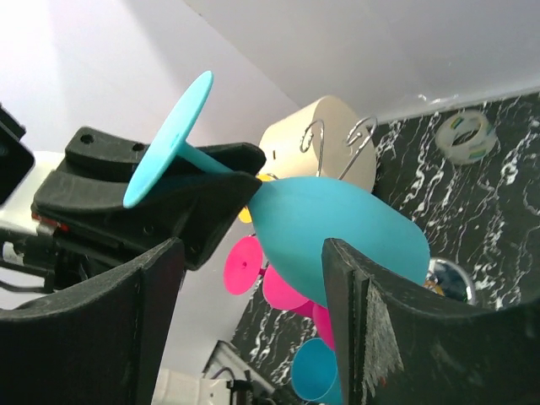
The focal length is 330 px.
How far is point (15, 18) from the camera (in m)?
0.665
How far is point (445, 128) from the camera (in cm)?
67.0
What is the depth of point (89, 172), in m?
0.198
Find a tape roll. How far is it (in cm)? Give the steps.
Pixel: (469, 121)
Edge pixels: (449, 118), (483, 156)
Apparent size = sqrt((483 - 449)^2 + (156 - 118)^2) = 51 px
Real size ≈ 10.4 cm
Distance from the camera = focal length * real size / apparent size = 330 * 10.4 / 51 = 67.3 cm
